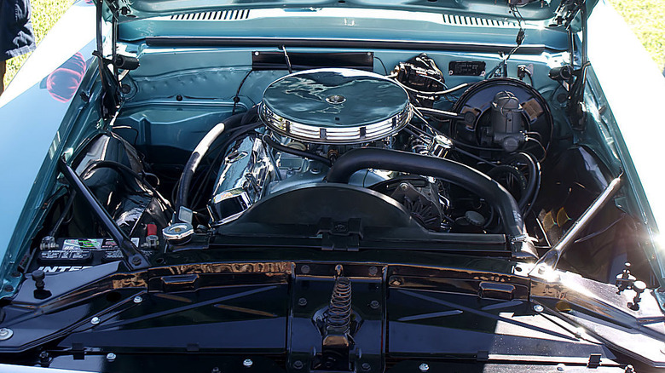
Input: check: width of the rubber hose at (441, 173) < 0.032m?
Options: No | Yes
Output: No
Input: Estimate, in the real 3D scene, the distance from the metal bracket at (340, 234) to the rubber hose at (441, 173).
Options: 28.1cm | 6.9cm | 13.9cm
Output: 28.1cm
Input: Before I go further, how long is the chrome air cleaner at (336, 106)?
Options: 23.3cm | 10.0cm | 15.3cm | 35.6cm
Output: 35.6cm
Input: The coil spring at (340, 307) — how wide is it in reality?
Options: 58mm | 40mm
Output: 40mm
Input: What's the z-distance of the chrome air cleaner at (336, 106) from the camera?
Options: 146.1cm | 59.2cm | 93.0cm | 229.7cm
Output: 229.7cm
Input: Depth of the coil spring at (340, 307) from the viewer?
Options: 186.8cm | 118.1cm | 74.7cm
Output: 186.8cm
